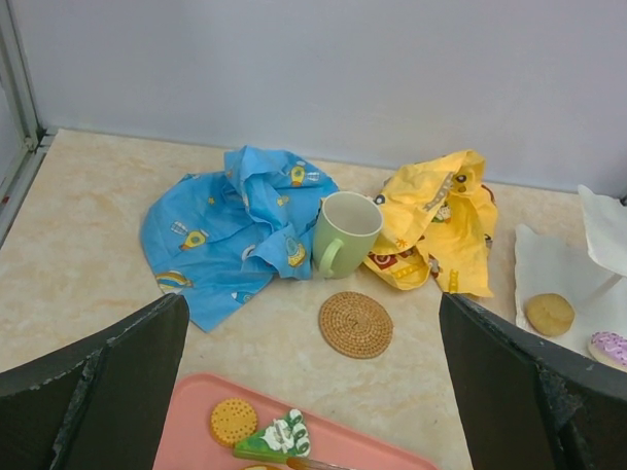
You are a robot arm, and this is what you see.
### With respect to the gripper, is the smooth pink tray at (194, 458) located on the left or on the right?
left

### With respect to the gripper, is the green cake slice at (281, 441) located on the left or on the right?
left

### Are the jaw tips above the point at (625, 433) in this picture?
yes

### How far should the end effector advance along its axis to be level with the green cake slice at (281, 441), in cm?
4.9

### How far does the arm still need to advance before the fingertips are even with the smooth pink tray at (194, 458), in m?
0.038

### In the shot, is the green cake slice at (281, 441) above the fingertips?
no

